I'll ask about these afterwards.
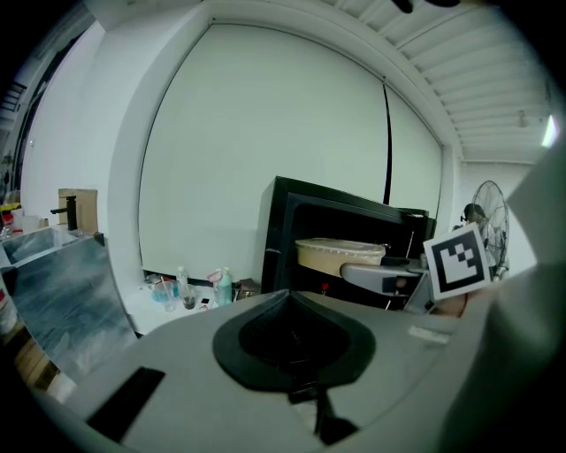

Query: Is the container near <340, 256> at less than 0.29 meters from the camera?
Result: yes
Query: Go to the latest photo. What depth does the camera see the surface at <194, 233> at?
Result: 0.665 meters from the camera.
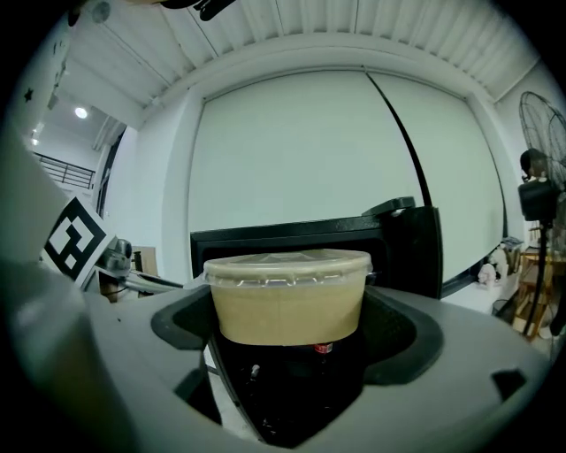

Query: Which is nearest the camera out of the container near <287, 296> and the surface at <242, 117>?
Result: The container near <287, 296> sits closer.
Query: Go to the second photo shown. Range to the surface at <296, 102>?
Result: Looks like 0.866 meters.
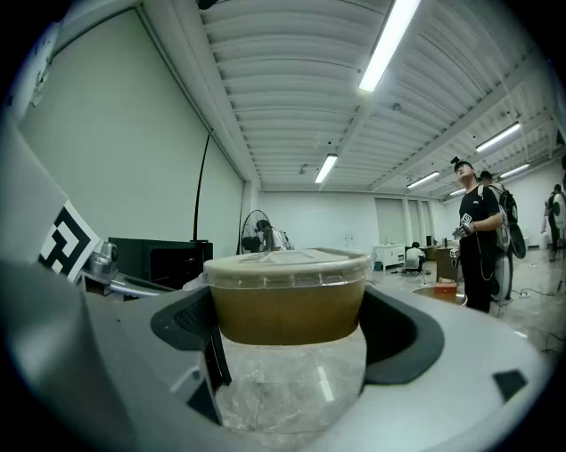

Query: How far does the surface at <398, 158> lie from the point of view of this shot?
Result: Depth: 2.319 meters.
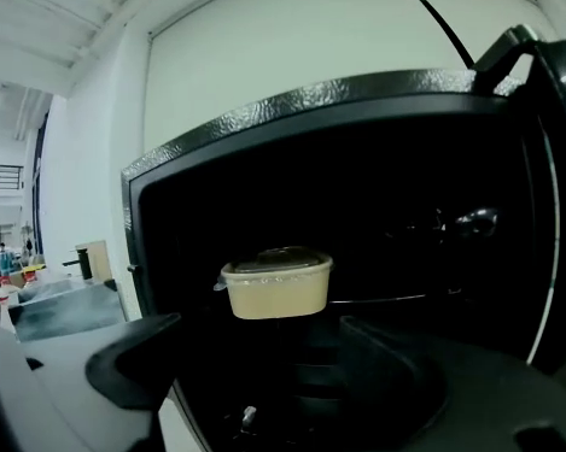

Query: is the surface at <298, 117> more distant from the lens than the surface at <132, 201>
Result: no
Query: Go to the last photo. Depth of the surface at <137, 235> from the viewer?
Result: It's 0.147 meters away.
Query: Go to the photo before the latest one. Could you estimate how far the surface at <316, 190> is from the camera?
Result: Estimated at 4.032 meters.
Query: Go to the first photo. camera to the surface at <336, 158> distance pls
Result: 0.796 meters, roughly.
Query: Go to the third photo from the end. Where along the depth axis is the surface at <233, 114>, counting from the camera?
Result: About 0.996 meters from the camera.
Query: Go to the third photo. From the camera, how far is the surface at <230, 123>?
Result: Maybe 1.669 meters.
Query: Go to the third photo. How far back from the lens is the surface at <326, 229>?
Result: I'd say 3.909 meters.
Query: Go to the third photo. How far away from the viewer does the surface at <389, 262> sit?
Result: Looks like 3.416 meters.
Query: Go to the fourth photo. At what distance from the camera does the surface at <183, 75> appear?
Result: Approximately 0.791 meters.
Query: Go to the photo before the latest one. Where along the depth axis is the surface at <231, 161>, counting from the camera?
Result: Approximately 2.377 meters.
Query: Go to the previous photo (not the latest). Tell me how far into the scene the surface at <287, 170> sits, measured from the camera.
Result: I'd estimate 3.321 meters.
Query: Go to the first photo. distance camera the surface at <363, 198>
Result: Depth: 0.225 meters.
